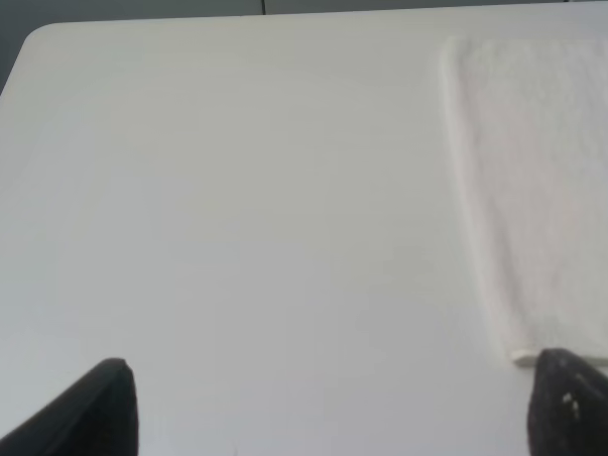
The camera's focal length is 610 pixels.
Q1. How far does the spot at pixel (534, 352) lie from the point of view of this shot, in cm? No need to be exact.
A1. 38

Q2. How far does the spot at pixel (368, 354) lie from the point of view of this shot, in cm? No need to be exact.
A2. 39

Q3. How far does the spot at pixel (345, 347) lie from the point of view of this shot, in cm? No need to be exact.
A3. 39

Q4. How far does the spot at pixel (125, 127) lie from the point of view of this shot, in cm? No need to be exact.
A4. 52

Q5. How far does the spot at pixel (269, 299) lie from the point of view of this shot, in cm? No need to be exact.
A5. 42

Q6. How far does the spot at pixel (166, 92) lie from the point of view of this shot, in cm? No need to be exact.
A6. 55

